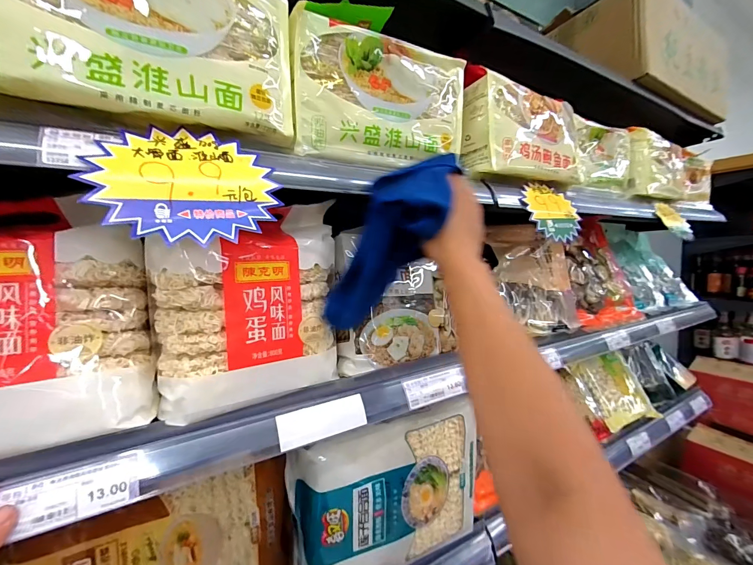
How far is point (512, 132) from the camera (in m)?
0.522
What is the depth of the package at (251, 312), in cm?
37.7
